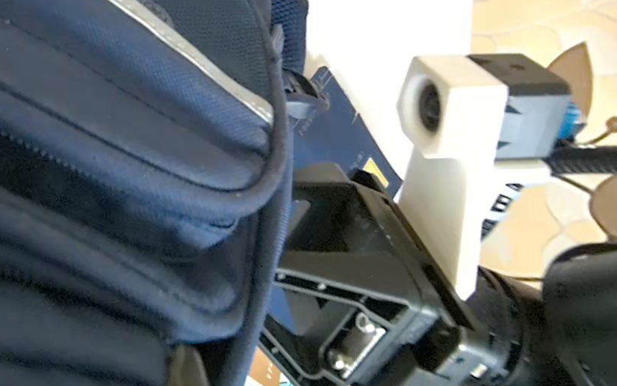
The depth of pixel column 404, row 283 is 220 millimetres.
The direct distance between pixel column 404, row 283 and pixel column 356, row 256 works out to 19 millimetres.
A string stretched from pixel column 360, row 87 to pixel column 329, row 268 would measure 335 millimetres.
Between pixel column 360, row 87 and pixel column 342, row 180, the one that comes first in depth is pixel column 342, row 180.
